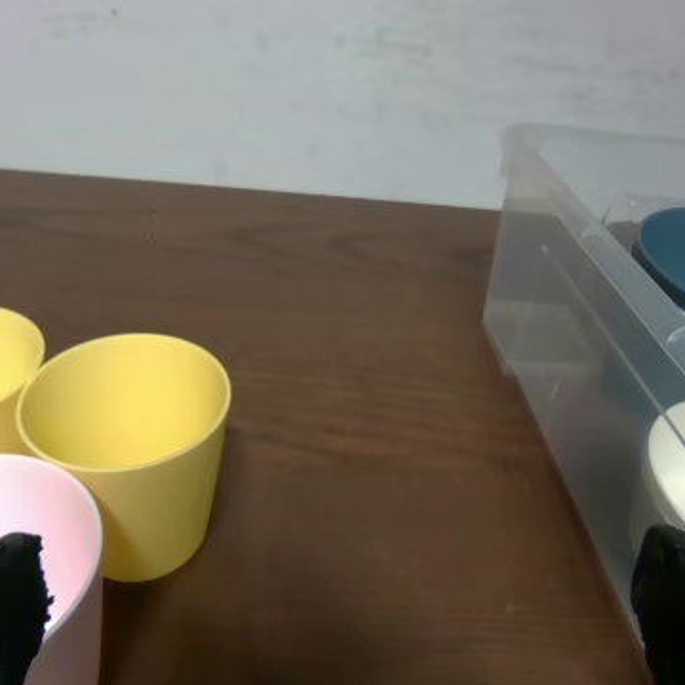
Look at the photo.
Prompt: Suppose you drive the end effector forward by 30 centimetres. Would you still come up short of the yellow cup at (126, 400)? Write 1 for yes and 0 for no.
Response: 0

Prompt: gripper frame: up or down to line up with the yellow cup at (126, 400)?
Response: Down.

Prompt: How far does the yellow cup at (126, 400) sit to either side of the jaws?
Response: 8.9 centimetres to the left.

